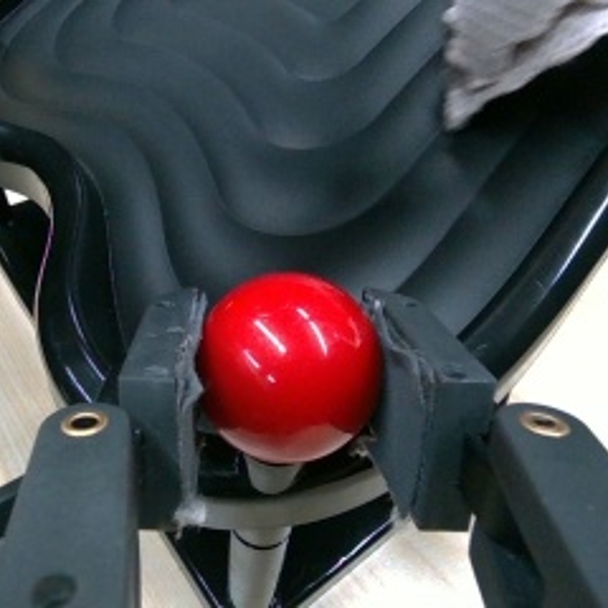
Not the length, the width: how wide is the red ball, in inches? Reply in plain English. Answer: I'd put it at 1.1 inches.
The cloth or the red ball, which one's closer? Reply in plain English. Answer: The red ball is nearer.
